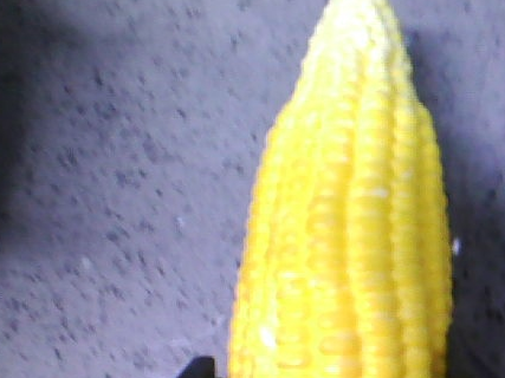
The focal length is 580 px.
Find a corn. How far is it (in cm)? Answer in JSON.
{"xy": [348, 287], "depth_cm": 9.9}
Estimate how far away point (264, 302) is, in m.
0.10
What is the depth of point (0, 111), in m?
0.20
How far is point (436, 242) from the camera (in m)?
0.11
